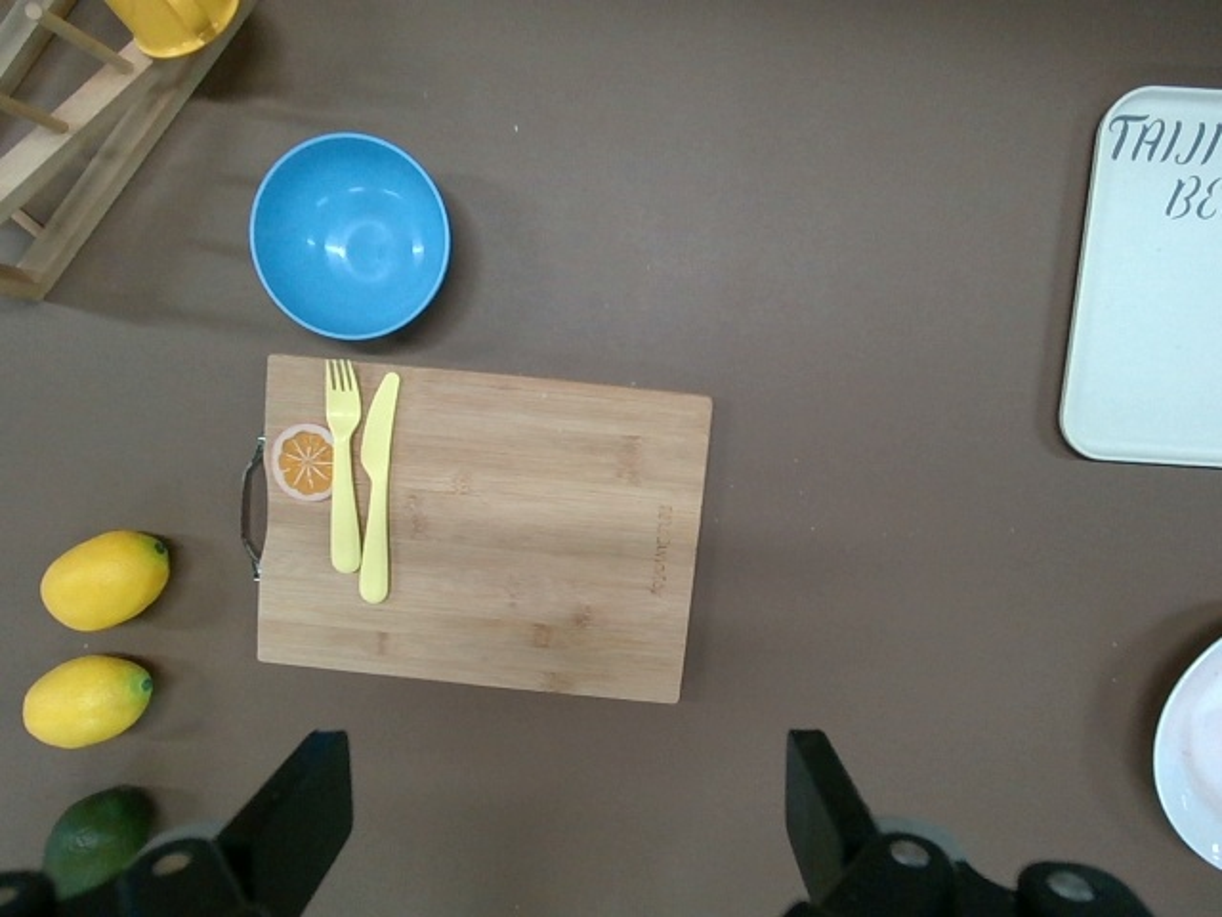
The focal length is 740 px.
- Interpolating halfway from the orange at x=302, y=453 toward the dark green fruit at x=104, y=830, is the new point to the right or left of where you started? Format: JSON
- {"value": "left"}
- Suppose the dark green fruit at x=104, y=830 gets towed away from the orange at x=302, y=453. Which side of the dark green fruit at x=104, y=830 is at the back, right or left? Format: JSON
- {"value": "right"}
